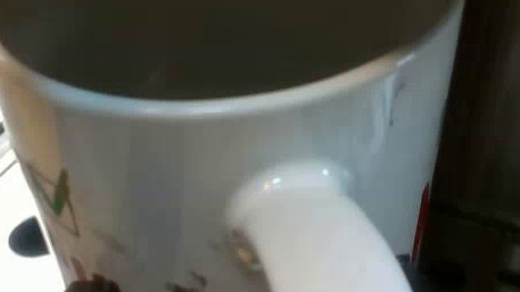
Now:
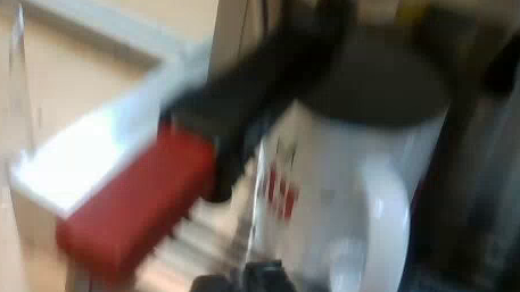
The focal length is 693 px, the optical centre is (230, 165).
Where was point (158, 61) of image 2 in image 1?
hidden
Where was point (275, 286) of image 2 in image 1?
on the gripper
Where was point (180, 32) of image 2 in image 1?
out of view
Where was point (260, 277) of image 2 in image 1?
on the gripper
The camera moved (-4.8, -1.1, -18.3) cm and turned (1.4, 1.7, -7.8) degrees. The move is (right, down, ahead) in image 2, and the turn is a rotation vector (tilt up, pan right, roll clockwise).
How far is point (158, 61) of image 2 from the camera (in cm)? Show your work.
Same point in image 1: hidden, so can't triangulate
Depth ≈ 62.1 cm
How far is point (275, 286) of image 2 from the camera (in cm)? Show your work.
Same point in image 1: it moves with the camera, so can't triangulate
Depth ≈ 9.7 cm
